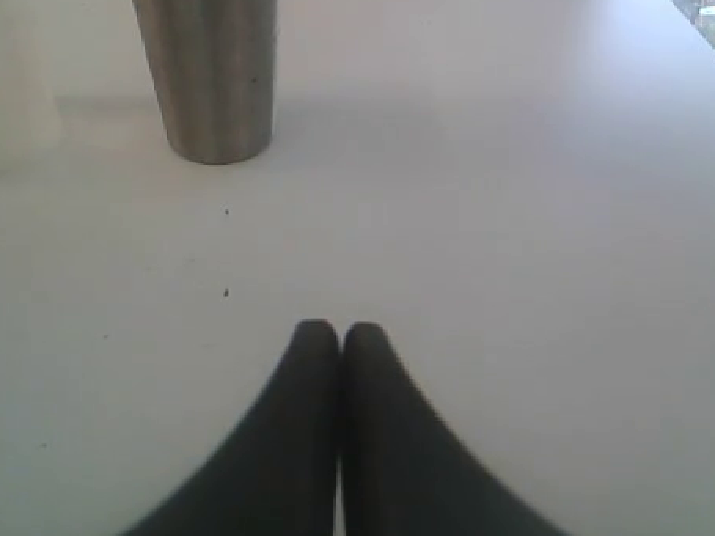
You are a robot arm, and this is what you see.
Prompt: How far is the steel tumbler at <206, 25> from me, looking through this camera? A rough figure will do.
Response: From the lens, the steel tumbler at <206, 25> is about 36 cm away.

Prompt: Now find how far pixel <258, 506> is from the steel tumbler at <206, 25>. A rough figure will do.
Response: Pixel <258, 506> lies at a distance from the steel tumbler at <206, 25> of about 32 cm.

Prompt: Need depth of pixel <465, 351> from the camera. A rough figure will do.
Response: The picture puts pixel <465, 351> at a depth of 33 cm.

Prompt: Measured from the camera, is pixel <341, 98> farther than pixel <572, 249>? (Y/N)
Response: Y

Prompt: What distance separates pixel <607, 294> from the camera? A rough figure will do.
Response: Measured from the camera, pixel <607, 294> is 35 cm away.

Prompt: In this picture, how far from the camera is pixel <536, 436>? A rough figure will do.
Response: The distance between the camera and pixel <536, 436> comes out to 30 cm.

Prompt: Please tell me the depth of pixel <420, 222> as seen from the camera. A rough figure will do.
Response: The z-distance from the camera to pixel <420, 222> is 39 cm.

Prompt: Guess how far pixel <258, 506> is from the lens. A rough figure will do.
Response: Relative to the camera, pixel <258, 506> sits at a depth of 7 cm.

